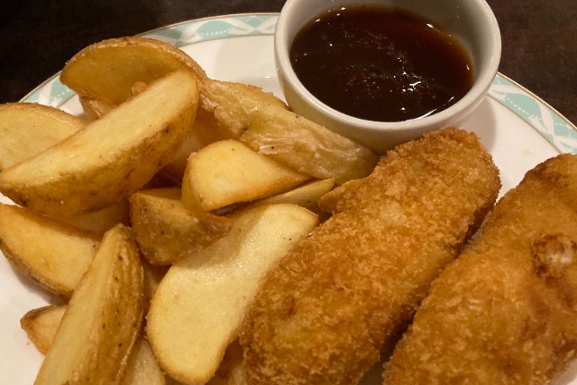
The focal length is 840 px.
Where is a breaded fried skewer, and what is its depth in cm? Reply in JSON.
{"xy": [361, 276], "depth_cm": 26.0}
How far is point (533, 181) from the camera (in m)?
0.280
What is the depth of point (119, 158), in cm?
25.8
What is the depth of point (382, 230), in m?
0.269
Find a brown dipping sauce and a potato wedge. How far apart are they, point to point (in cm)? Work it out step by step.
Brown dipping sauce: at (381, 63), depth ≈ 30.7 cm
Potato wedge: at (83, 354), depth ≈ 24.0 cm
Difference in the image plane ≈ 13.7 cm
Depth difference = 30.7 − 24.0 = 6.7 cm
Total distance = √(difference in the image plane² + depth difference²) = √(13.7² + 6.7²) = 15.3 cm
